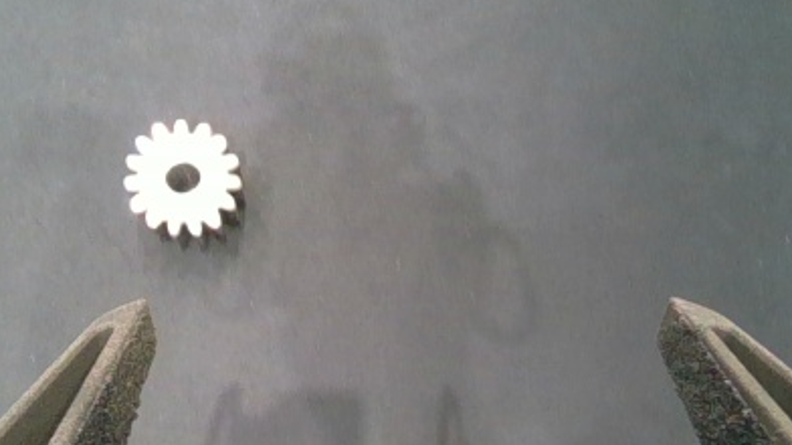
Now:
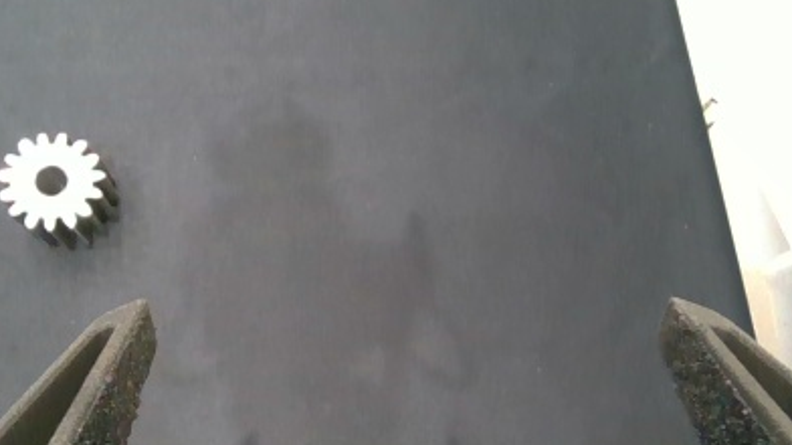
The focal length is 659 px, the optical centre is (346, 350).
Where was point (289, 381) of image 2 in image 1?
[388, 436]
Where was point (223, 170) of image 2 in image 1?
[361, 192]
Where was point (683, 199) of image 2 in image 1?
out of view
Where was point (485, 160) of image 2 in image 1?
[640, 238]
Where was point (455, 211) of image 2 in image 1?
[597, 288]
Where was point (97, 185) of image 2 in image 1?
[231, 192]
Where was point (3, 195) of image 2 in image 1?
[127, 182]
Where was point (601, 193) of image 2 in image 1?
[752, 299]
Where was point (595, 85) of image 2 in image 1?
[773, 178]
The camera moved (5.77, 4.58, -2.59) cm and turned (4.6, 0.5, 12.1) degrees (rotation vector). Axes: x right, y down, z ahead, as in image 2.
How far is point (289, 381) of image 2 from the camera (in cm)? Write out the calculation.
Match in image 1: (388, 436)
Lens distortion: small
With the camera's turn undone = (388, 436) rotated by (-4.6, -0.5, -12.1) degrees = (406, 480)
Parallax in x = 406 - 289 = 117 px
Pixels from centre = 406 - 346 = 60 px
Depth = (focal length × move right - pixels from centre × move ahead) / parallax = (659 × 5.77 - 60 × (-2.59)) / 117 = (3802.43 - (-155.4)) / 117 = 3957.83 / 117 = 33.8 cm
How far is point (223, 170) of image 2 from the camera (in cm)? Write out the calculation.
Match in image 1: (361, 192)
Lens distortion: small
With the camera's turn undone = (361, 192) rotated by (-4.6, -0.5, -12.1) degrees = (328, 248)
Parallax in x = 328 - 223 = 105 px
Pixels from centre = 328 - 346 = -18 px
Depth = (focal length × move right - pixels from centre × move ahead) / parallax = (659 × 5.77 - (-18) × (-2.59)) / 105 = (3802.43 - 46.62) / 105 = 3755.81 / 105 = 35.8 cm
